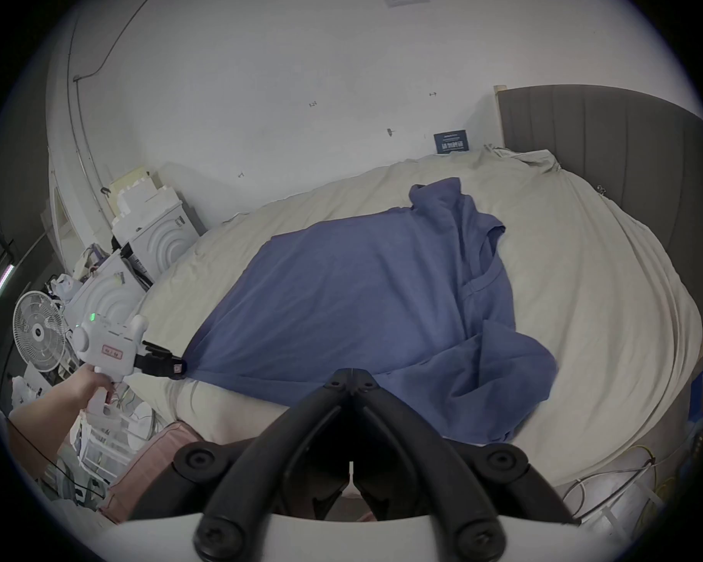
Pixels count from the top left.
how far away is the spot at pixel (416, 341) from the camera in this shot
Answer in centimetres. 25.5 centimetres
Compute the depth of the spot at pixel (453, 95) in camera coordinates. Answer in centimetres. 75.1 centimetres
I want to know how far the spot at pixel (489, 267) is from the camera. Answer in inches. 11.3 inches
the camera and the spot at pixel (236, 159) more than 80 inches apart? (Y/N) N
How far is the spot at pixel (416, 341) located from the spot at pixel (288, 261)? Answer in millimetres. 369 millimetres
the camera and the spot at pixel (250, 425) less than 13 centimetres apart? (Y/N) N
